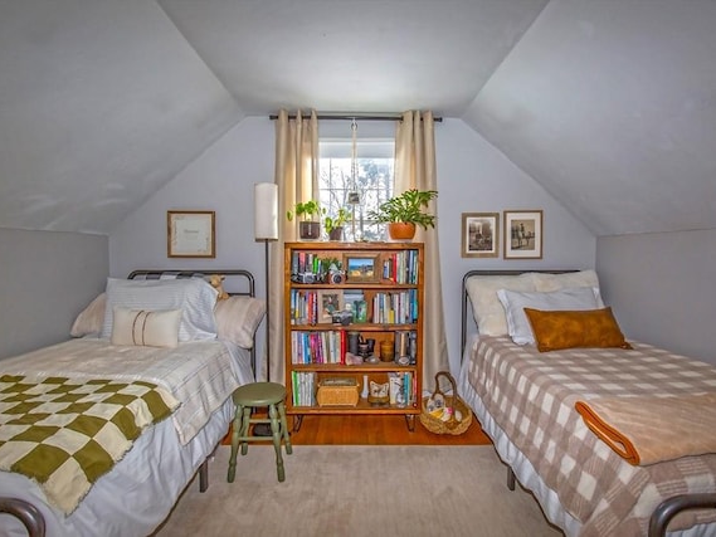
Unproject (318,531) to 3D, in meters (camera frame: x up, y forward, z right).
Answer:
(-1.22, 1.96, -0.18)

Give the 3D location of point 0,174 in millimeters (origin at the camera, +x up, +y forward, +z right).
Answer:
(471, 2096, -1782)

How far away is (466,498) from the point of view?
2204 mm

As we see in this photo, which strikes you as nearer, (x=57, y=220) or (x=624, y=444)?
(x=624, y=444)

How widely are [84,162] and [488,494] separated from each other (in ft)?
9.76

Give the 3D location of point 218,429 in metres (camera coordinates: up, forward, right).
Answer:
(-0.97, 2.53, -0.84)

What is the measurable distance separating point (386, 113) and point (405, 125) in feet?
0.61

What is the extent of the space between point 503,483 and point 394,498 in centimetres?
64

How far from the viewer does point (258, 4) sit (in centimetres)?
193

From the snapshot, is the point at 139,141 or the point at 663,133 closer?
the point at 663,133

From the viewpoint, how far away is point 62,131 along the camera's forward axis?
7.09ft

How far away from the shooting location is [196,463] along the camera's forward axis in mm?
2160

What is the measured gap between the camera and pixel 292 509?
211 centimetres

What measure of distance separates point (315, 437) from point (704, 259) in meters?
2.71

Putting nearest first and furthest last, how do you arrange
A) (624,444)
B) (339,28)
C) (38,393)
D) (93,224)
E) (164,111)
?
(624,444)
(38,393)
(339,28)
(164,111)
(93,224)

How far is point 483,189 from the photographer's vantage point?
11.8ft

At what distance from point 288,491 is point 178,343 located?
113 centimetres

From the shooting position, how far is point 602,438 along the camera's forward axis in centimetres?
147

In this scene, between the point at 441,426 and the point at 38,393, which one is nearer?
the point at 38,393

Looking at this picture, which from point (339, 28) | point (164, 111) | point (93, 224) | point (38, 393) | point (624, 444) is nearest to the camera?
point (624, 444)

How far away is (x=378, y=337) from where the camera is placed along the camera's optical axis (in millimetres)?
3398

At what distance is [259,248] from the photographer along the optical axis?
353 centimetres

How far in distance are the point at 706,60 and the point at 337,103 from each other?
2270 mm
